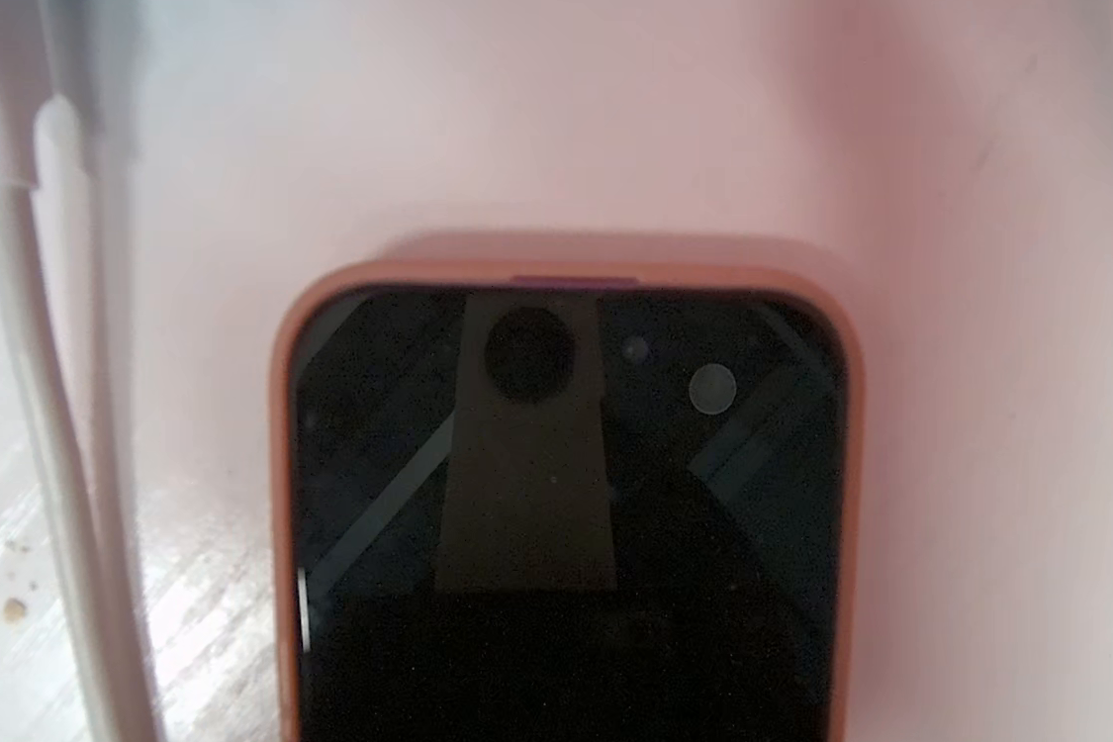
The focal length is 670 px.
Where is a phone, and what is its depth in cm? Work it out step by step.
Pixel: (569, 446)
Opposite edges: (278, 649), (845, 649)
Apparent size = 845 - 278 = 567 px
True size ≈ 7.3 cm
Depth = focal length · true size / apparent size = 670 · 7.3 / 567 = 8.6 cm
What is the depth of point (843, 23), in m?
0.090
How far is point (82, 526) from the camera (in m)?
0.088
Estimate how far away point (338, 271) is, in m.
0.086
